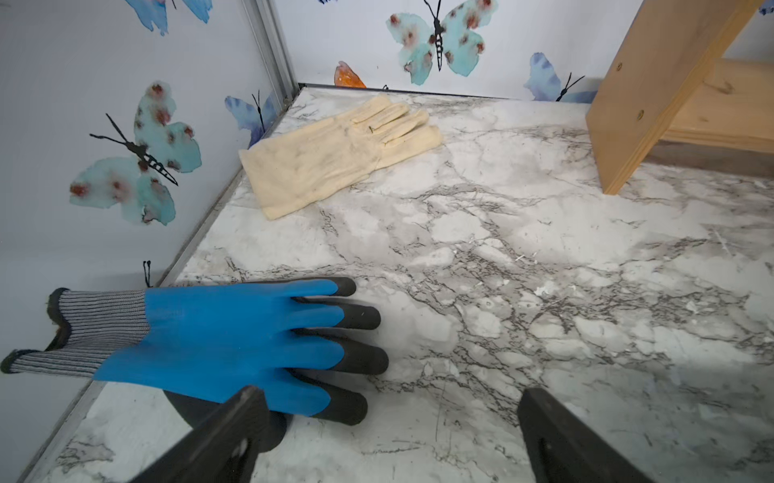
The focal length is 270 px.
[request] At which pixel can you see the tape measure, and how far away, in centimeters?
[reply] Tape measure not found.
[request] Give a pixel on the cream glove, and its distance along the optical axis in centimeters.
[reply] <335, 154>, 34.5 centimetres
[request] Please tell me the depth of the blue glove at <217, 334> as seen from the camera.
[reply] 20.3 centimetres.
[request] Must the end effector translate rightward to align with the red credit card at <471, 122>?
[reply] Red credit card not found.
